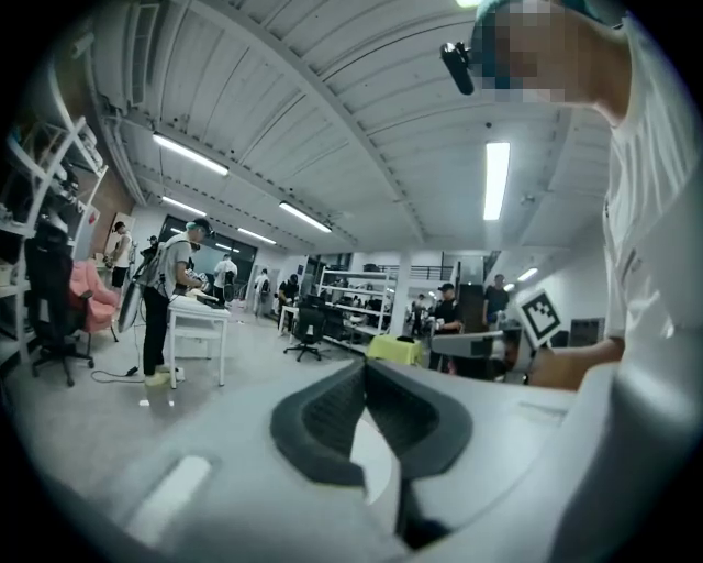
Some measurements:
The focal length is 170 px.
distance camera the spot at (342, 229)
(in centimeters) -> 432.5cm
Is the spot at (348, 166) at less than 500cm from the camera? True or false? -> true
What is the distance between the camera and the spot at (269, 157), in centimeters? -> 201.8cm
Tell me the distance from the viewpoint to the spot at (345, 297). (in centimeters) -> 439.4cm
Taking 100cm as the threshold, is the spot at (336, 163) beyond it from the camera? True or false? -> true
